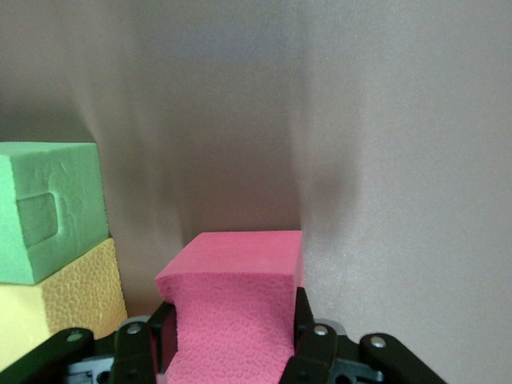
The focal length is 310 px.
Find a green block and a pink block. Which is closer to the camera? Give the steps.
Green block: at (52, 204), depth ~ 14.9 cm
Pink block: at (232, 283), depth ~ 12.1 cm
Depths: 12.1 < 14.9
Closer to the camera: pink block
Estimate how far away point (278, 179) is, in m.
0.173
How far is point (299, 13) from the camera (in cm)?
15.2
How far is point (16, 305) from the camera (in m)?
0.142
